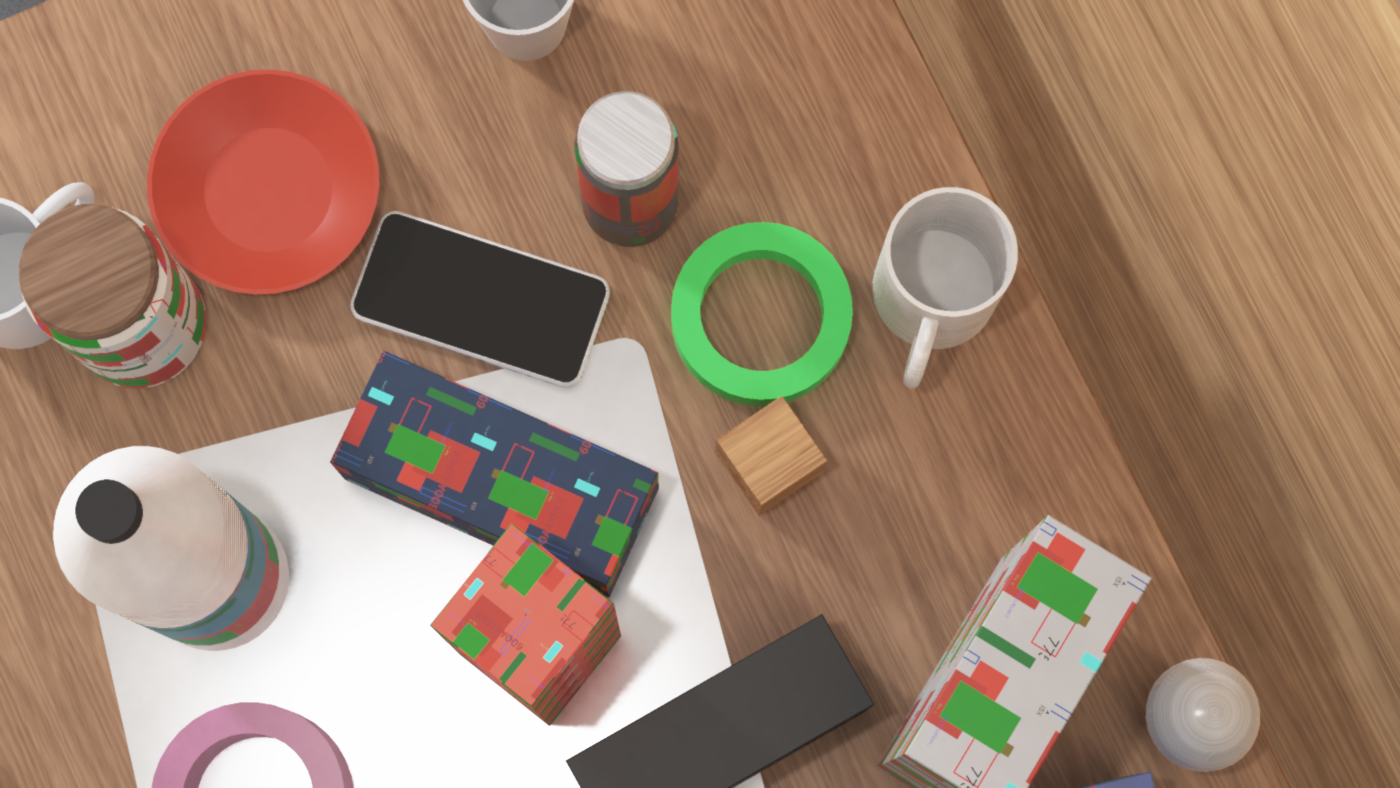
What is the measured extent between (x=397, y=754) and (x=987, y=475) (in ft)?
1.30

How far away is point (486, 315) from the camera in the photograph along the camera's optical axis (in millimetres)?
1587

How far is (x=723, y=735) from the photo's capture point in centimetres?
147.6

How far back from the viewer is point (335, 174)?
1605mm

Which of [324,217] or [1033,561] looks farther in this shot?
[324,217]

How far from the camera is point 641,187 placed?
4.843 feet

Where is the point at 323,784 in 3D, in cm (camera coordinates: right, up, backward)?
(-21.9, -22.7, -149.5)

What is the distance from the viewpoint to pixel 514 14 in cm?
162.7

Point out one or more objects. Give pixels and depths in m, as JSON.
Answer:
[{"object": "box", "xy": [494, 470], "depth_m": 1.506}, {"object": "mug", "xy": [943, 271], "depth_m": 1.600}]

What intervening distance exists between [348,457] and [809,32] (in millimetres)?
402

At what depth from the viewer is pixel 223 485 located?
1574 mm

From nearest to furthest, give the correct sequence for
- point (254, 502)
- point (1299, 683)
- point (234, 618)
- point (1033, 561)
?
point (1033, 561)
point (234, 618)
point (254, 502)
point (1299, 683)

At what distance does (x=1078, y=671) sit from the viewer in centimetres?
136.0

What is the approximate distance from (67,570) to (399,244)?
1.162 ft

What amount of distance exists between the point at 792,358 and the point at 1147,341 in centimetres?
27.8

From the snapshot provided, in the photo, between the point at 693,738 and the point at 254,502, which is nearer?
the point at 693,738

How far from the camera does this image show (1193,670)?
150.7cm

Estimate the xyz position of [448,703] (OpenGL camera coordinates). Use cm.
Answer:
(-15.2, -18.7, -155.2)
